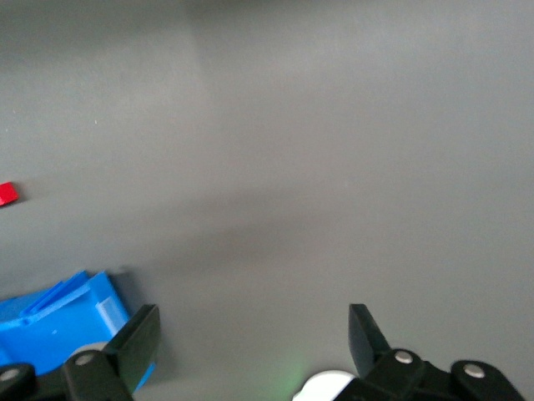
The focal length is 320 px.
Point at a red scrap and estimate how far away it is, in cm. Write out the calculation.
Pixel: (7, 194)
Edge pixels: (10, 181), (10, 204)
Apparent span = 204 - 181 = 23 px
Physical span ≈ 4.3 cm
Depth = focal length · physical span / apparent span = 320 · 4.3 / 23 = 59.8 cm
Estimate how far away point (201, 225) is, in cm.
61.3
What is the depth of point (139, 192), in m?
0.599
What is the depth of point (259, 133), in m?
0.551
